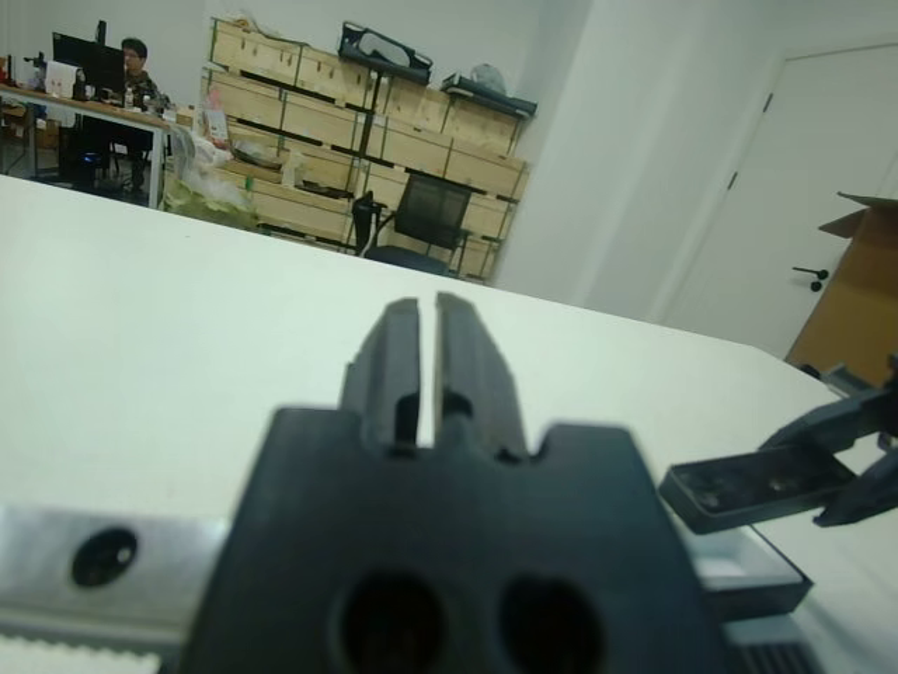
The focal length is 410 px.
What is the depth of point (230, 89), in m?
2.237
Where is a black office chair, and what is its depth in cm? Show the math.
Pixel: (425, 222)
Endpoints: (353, 214), (462, 229)
Size in the image = √((462 − 353)² + (229 − 214)²) = 110 px
Real size ≈ 61.9 cm
Distance from the camera = focal length × real size ÷ size in the image = 410 × 61.9 ÷ 110 = 230.7 cm
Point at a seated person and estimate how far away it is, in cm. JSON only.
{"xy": [135, 62], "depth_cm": 277.4}
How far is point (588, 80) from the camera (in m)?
2.312
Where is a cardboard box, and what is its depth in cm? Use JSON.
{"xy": [855, 304], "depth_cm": 153.1}
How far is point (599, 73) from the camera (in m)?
2.301
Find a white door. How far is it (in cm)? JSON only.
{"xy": [806, 195], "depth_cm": 203.2}
